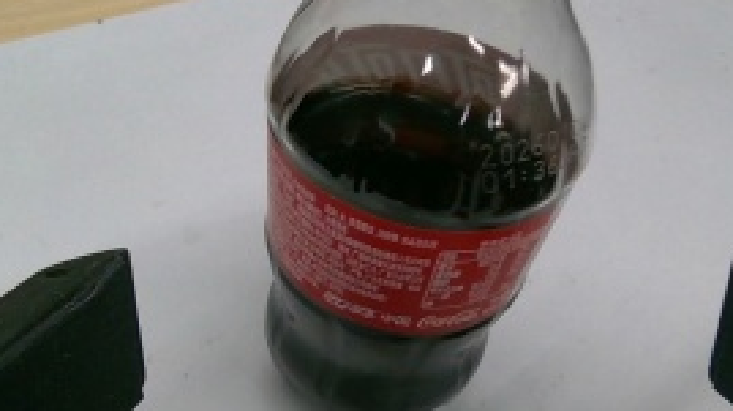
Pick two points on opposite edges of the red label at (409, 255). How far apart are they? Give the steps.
Physical size ≈ 5.2 cm
Opposite edges: (269, 218), (519, 284)
Size in pixels = √((519 - 269)² + (284 - 218)²) = 259 px
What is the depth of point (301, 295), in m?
0.123
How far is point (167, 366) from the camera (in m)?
0.172
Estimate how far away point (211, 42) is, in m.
0.271
